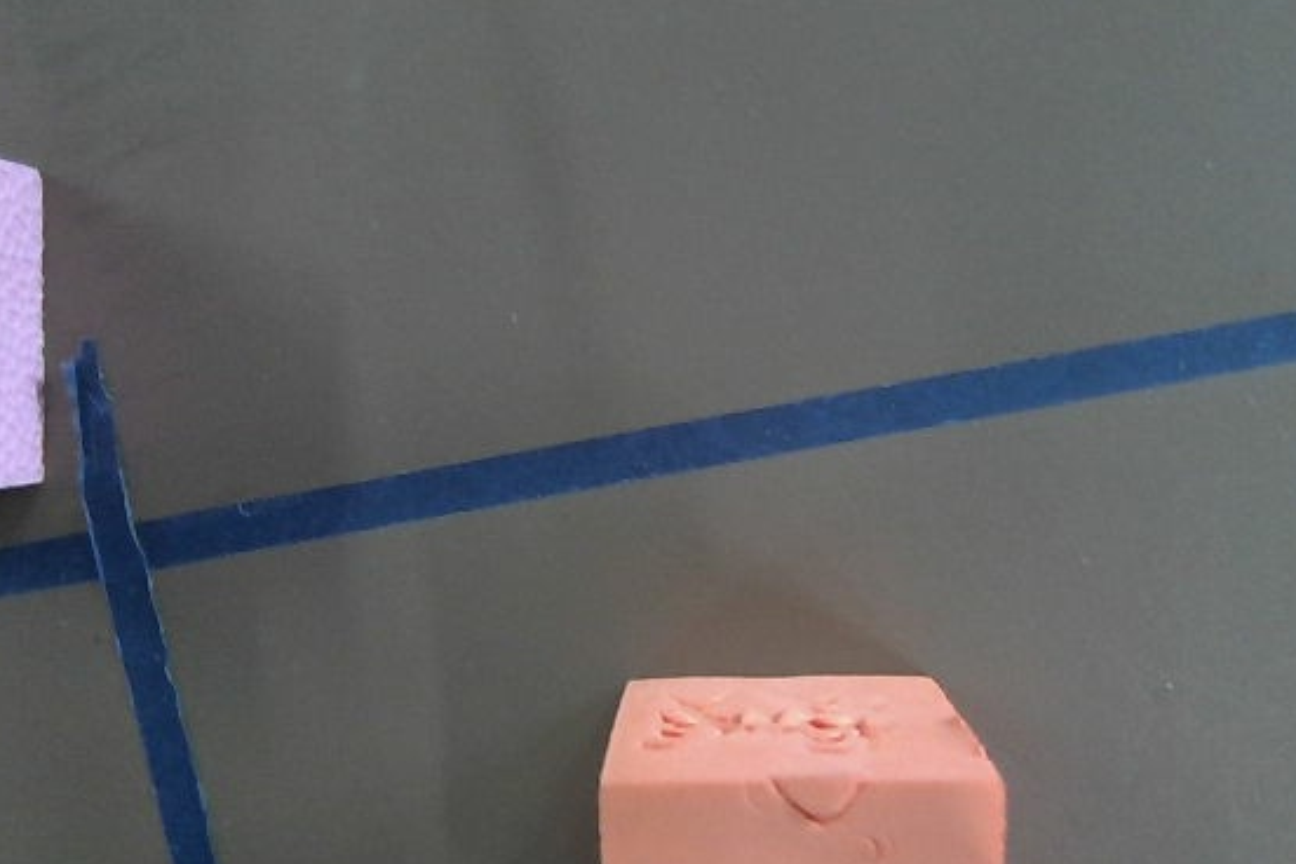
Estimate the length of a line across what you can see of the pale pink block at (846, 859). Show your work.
True span ≈ 5.8 cm
Edge pixels: (604, 859), (1001, 859)
Span in the image = 1001 − 604 = 397 px
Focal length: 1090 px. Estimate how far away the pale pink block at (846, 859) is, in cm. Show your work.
Distance = focal length × true span ÷ span in the image = 1090 × 5.8 ÷ 397 = 15.9 cm
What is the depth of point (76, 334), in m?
0.212
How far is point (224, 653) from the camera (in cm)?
21.7
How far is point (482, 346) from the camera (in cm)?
21.3
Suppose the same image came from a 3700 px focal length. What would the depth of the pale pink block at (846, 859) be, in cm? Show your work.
Distance = focal length × true span ÷ span in the image = 3700 × 5.8 ÷ 397 = 54.1 cm
